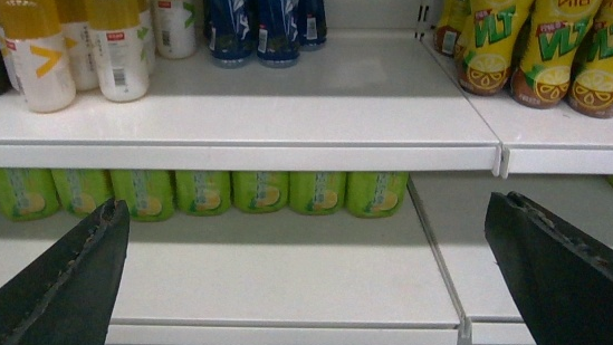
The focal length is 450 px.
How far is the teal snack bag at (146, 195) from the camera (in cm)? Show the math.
True size ≈ 9.4 cm
Opposite edges: (115, 195), (173, 195)
Apparent size = 173 - 115 = 58 px
Distance from the camera = focal length · true size / apparent size = 450 · 9.4 / 58 = 72.9 cm
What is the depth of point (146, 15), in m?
0.587
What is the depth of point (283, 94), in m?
0.620
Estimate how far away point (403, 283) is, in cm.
66.1
